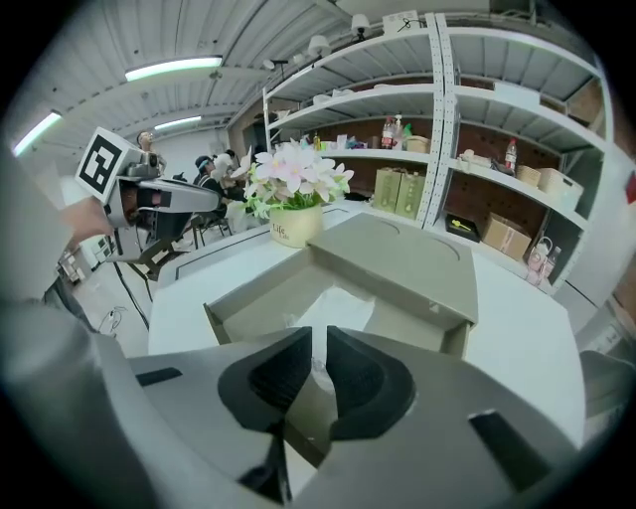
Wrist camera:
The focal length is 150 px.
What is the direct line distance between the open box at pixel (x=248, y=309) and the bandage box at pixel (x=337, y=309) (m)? 0.112
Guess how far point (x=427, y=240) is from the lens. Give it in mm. 227
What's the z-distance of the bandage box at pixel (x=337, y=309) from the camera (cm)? 17.5
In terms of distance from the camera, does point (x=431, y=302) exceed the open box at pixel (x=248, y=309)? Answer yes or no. no
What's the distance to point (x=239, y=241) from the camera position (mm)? 347
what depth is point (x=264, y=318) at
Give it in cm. 16.7
